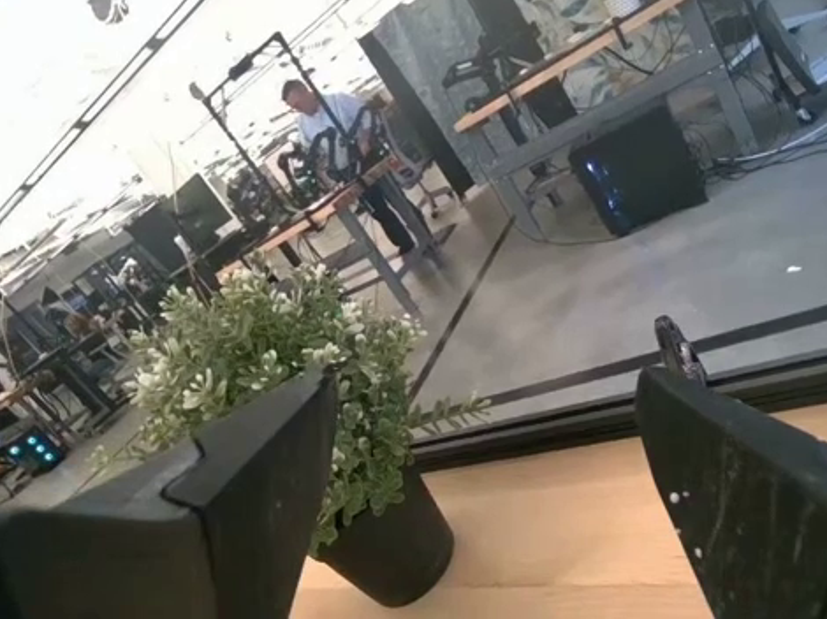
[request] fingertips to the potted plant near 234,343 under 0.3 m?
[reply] Yes.
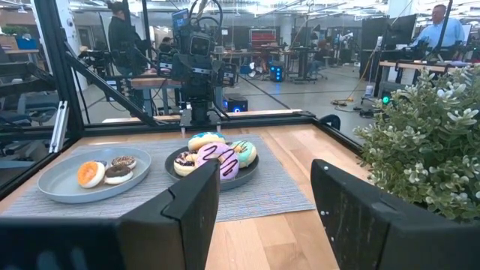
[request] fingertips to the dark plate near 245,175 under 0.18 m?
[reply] No.
